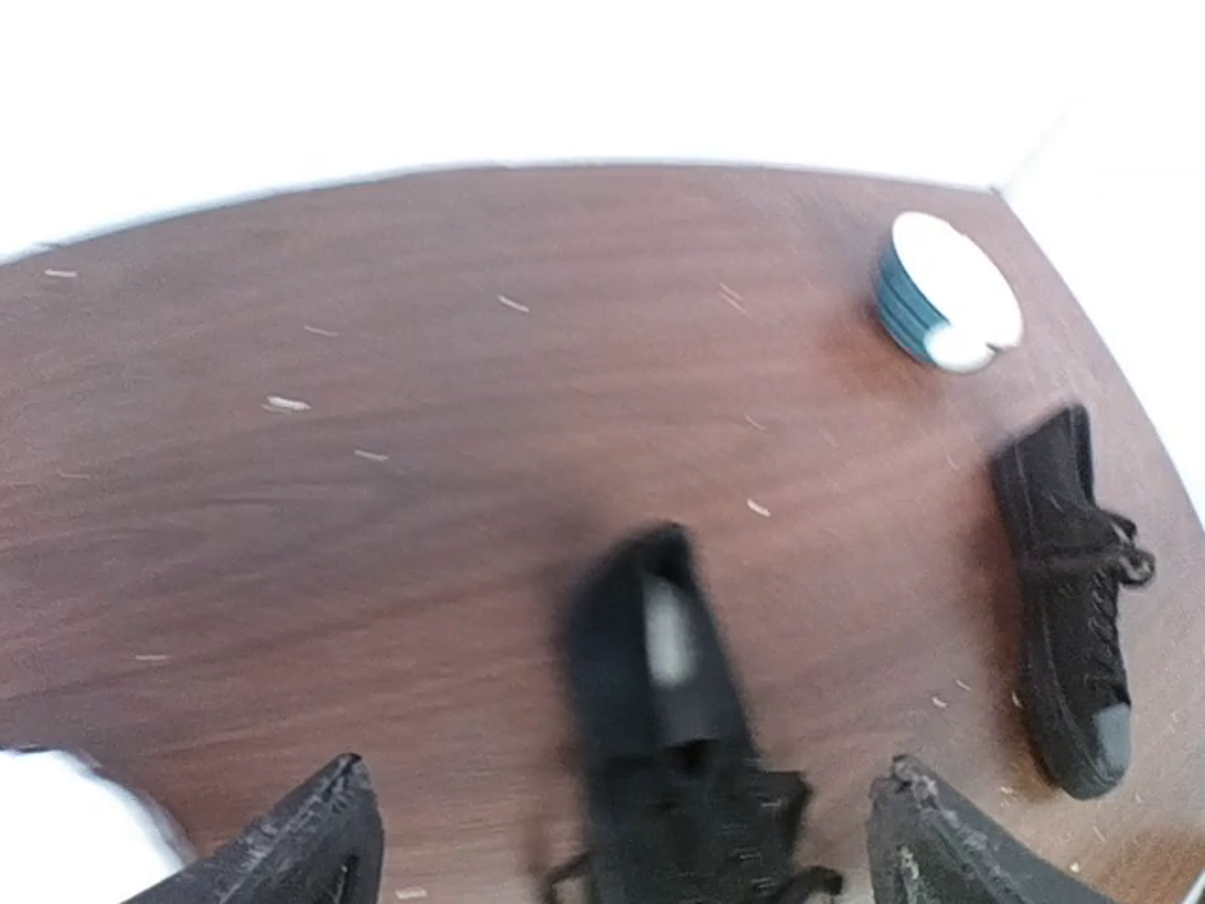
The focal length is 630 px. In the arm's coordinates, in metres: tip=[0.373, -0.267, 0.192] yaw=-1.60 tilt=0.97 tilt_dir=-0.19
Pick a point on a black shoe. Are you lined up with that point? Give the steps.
Black shoe: pixel (1077, 554)
Where the gripper would land if lowered vertically: (528, 801)
Error right in the image ≈ 0.303 m
Error up in the image ≈ 0.114 m
Image right, in the arm's axes = (cos(yaw), sin(yaw)) = (cos(-1.60), sin(-1.60)) = (-0.029, -1.000)
Image up, in the arm's axes = (-sin(yaw), cos(yaw)) = (1.000, -0.029)
Move = error right * image right + error up * image up = 0.303 * (-0.029, -1.000) + 0.114 * (1.000, -0.029) = (0.105, -0.306) m
Target = tip + move = (0.373, -0.267) + (0.105, -0.306) = (0.478, -0.573) m
Length of the move = sqrt(0.105^2 + (-0.306)^2) = 0.324 m
Lined up (within 0.02 m)? 0.324 >= 0.02, so no
